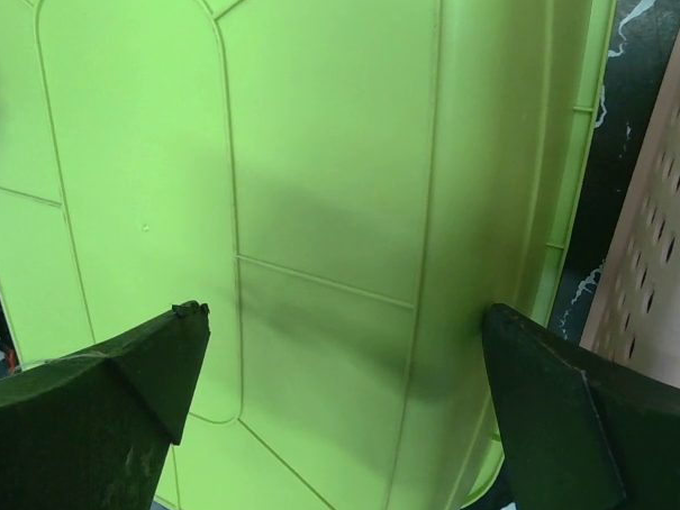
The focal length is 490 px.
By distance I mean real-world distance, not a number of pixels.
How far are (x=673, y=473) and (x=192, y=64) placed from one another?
0.488ft

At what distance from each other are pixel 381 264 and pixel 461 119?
45 millimetres

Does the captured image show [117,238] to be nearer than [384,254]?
No

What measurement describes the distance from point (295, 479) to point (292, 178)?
0.389 feet

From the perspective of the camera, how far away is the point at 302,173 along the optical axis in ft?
0.459

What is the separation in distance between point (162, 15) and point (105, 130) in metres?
0.050

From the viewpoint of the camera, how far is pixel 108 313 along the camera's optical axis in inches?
8.40

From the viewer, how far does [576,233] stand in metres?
0.185

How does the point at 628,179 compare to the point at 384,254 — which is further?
the point at 628,179

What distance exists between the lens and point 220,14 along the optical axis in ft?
0.445

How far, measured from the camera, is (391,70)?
0.117 m

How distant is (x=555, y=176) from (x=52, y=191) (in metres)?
0.192

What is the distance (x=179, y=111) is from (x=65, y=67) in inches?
2.08

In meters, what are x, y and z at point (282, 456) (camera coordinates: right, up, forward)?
(-0.022, -0.077, 0.188)

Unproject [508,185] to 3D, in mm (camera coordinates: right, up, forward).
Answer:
(44, 18, 124)

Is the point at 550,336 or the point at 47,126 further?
the point at 47,126

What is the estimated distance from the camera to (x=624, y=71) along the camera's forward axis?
0.159m

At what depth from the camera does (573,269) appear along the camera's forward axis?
0.625ft

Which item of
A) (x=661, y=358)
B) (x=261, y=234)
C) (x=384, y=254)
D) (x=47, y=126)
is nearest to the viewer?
(x=661, y=358)

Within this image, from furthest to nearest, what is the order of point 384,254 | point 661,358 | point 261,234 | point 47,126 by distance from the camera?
point 47,126, point 261,234, point 384,254, point 661,358

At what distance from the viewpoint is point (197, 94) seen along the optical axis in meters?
0.150

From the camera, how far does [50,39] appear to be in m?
0.173

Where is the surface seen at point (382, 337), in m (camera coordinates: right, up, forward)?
(0.013, -0.025, 0.145)
